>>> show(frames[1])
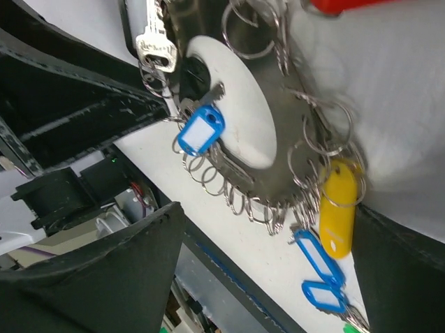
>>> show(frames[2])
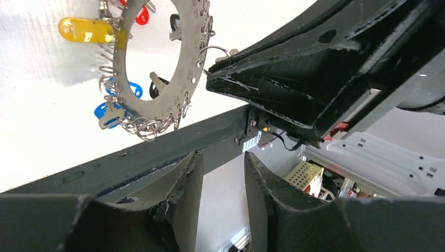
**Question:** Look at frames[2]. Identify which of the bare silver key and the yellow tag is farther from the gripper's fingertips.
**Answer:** the yellow tag

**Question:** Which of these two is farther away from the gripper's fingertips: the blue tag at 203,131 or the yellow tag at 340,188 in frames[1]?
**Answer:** the blue tag

